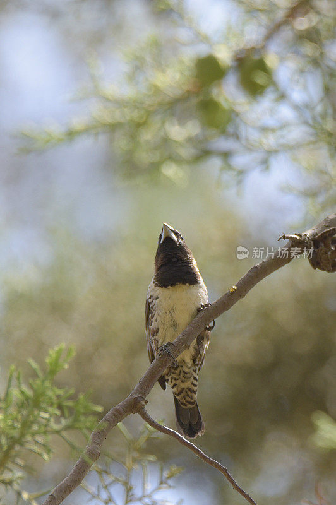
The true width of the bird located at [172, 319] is 0.026 m.
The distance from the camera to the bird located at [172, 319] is 0.349 m.
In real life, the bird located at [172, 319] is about 0.090 m long.
